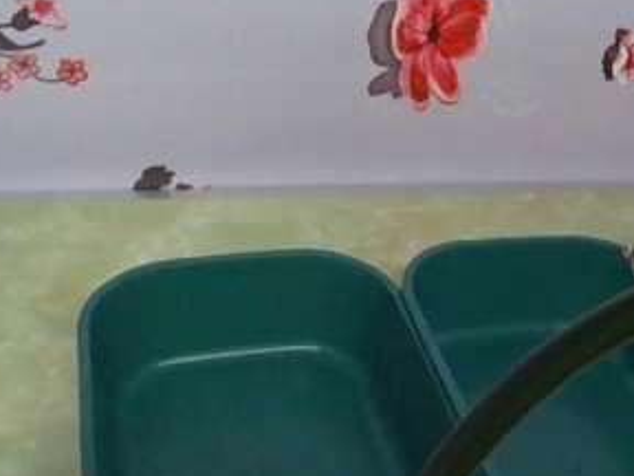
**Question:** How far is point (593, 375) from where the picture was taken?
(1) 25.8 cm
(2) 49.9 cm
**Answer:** (2) 49.9 cm

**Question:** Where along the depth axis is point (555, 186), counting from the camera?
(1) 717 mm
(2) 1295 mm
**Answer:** (1) 717 mm

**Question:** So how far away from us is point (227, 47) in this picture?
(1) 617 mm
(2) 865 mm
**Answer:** (1) 617 mm

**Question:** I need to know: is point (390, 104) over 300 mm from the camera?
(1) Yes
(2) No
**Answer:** (1) Yes

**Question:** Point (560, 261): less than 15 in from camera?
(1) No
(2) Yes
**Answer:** (1) No

